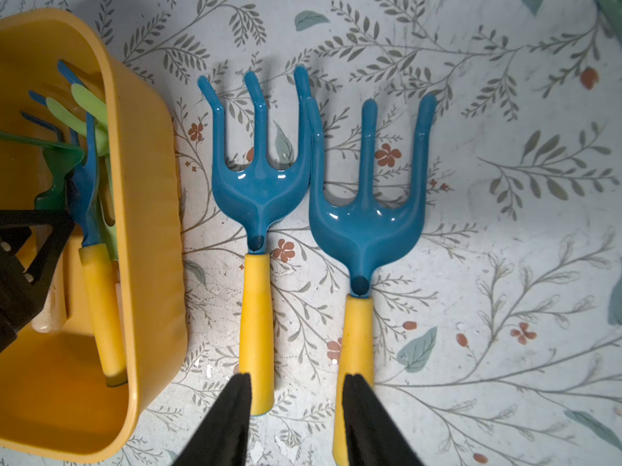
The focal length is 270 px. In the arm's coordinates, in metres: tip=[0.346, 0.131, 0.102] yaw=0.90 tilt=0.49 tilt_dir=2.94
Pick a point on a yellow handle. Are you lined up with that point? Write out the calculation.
Yellow handle: pixel (93, 255)
Spot straight below the gripper: (335, 308)
Offset right in the picture ≈ -0.182 m
Offset up in the picture ≈ 0.033 m
Picture right, in the arm's axes = (cos(yaw), sin(yaw)) = (cos(0.90), sin(0.90)) = (0.622, 0.783)
Picture up, in the arm's axes = (-sin(yaw), cos(yaw)) = (-0.783, 0.622)
Move = offset right × picture right + offset up × picture up = -0.182 × (0.622, 0.783) + 0.033 × (-0.783, 0.622) = (-0.139, -0.122) m
Goal = tip + move = (0.346, 0.131) + (-0.139, -0.122) = (0.207, 0.009) m
Distance to move = √((-0.139)² + (-0.122)²) = 0.185 m
Lined up (within 0.02 m)? 0.185 ≥ 0.02, so no
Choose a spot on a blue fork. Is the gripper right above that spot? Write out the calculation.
Blue fork: pixel (365, 233)
Spot straight below the gripper: (335, 308)
Offset right in the picture ≈ 0.021 m
Offset up in the picture ≈ 0.050 m
Picture right, in the arm's axes = (cos(yaw), sin(yaw)) = (cos(0.90), sin(0.90)) = (0.622, 0.783)
Picture up, in the arm's axes = (-sin(yaw), cos(yaw)) = (-0.783, 0.622)
Move = offset right × picture right + offset up × picture up = 0.021 × (0.622, 0.783) + 0.050 × (-0.783, 0.622) = (-0.026, 0.048) m
Goal = tip + move = (0.346, 0.131) + (-0.026, 0.048) = (0.320, 0.179) m
Distance to move = √((-0.026)² + 0.048²) = 0.055 m
Lined up (within 0.02 m)? 0.055 ≥ 0.02, so no
